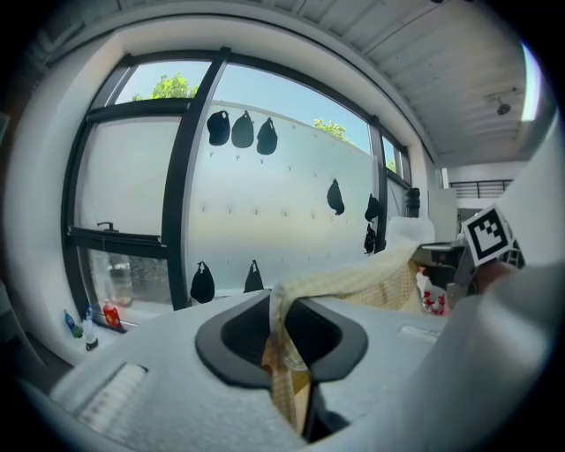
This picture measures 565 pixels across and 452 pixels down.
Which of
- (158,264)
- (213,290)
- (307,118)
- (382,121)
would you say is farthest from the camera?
(382,121)

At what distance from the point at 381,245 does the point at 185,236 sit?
165.8 cm

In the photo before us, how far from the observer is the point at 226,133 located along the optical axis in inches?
26.53

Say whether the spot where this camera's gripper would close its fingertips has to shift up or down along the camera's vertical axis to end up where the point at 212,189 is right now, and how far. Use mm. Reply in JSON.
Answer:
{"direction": "up", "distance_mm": 255}

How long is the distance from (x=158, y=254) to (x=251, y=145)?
808 millimetres

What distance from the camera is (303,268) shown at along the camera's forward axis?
0.95 meters

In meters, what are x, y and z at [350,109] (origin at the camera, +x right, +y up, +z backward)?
(0.771, 1.237, -1.068)

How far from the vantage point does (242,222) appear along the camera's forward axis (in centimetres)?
77.1

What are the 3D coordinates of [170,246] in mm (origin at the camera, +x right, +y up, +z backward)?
(-532, -108, -550)

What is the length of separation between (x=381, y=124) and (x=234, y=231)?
215.9 cm

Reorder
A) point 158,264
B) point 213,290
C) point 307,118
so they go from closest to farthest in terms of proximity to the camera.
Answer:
point 158,264
point 213,290
point 307,118

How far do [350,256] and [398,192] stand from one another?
1216 mm

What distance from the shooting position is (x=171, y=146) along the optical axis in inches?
21.97

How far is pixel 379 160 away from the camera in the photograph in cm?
117.0

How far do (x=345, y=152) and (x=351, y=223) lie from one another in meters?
0.65

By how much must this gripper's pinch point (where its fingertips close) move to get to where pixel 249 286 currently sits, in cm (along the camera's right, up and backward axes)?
(-19.0, -32.6, -66.1)

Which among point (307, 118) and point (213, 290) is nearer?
point (213, 290)

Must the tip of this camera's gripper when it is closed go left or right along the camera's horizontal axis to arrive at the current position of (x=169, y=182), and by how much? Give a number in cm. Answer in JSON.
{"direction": "left", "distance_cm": 54.9}

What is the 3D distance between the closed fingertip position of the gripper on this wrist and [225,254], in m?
0.72

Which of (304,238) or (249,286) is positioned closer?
(249,286)

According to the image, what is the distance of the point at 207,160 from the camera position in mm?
671

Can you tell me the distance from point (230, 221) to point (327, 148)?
36.15 inches

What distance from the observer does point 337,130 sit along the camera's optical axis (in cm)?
101.6

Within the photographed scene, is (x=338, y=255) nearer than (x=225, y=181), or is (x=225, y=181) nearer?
(x=225, y=181)

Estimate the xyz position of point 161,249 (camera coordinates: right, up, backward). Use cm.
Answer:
(-58.9, -12.4, -54.2)

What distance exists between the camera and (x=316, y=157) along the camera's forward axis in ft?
3.05

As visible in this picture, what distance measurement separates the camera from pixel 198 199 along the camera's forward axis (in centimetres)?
67.5
